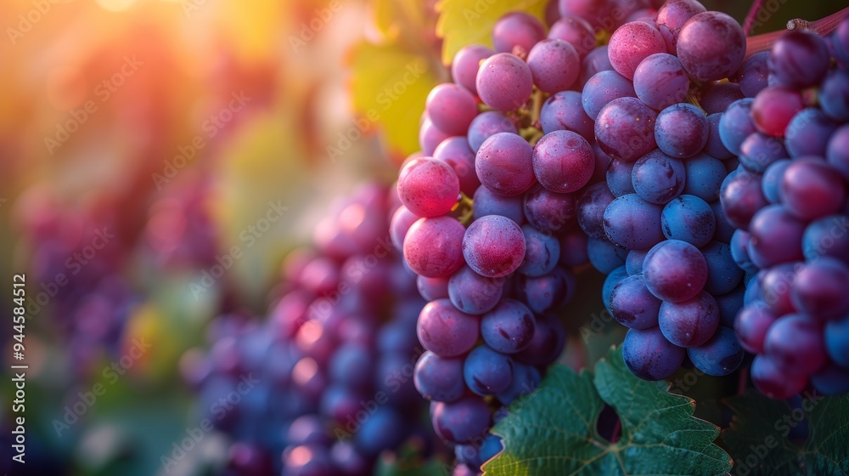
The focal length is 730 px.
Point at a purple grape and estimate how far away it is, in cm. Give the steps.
Pixel: (711, 46)
Endpoints: (684, 68), (739, 24)
Apparent size = sqrt((739 - 684)^2 + (68 - 24)^2) = 70 px
Real size ≈ 1.9 cm
Depth = focal length * real size / apparent size = 730 * 1.9 / 70 = 19.8 cm
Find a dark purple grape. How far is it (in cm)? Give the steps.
Pixel: (651, 354)
Endpoints: (623, 342), (679, 366)
Apparent size = sqrt((679 - 623)^2 + (366 - 342)^2) = 61 px
Real size ≈ 1.7 cm
Depth = focal length * real size / apparent size = 730 * 1.7 / 61 = 20.3 cm
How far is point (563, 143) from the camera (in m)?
0.208
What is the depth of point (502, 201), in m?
0.223
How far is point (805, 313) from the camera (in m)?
0.168
